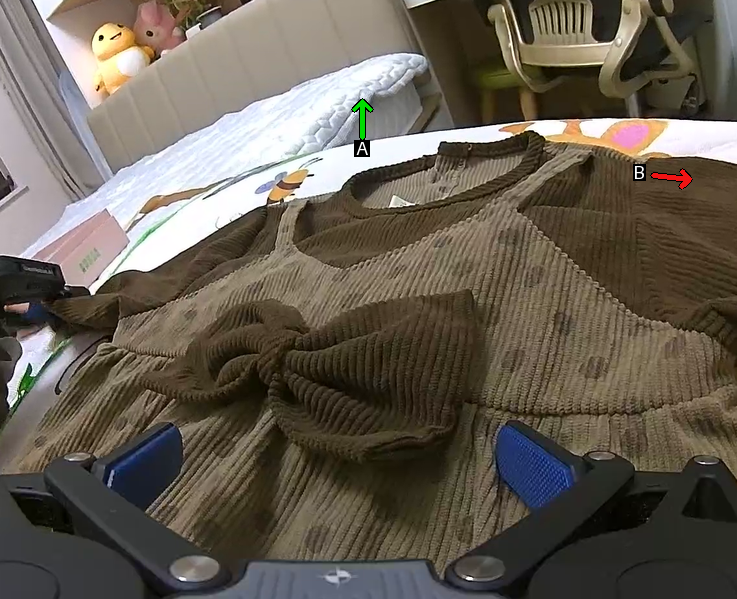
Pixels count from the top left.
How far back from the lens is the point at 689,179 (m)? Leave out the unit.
0.19
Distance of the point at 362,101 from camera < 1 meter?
Yes.
